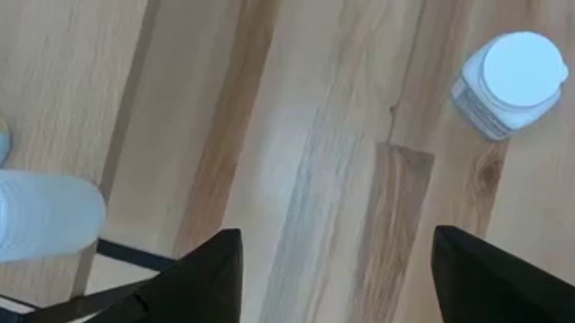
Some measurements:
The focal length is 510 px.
If the gripper moved sideways into the bottle at (x=7, y=215), which side of the gripper, left or right, would trail behind the contact, as the camera sees it?
A) right B) left
=> A)
Which way do you tap the white cap at (x=525, y=71), right or left in this view, to open the gap between it and the bottle at (x=7, y=215)?
A) right B) left
=> A)
If the arm drove the camera straight at either of the bottle at (x=7, y=215) or the white cap at (x=525, y=71) at the same speed, which would leave less time to stop before impact?
A) the white cap B) the bottle
=> B)
Rotating the picture 90 degrees counterclockwise, which would sit farther right, the bottle at (x=7, y=215) or the white cap at (x=525, y=71)?
A) the bottle B) the white cap
=> A)
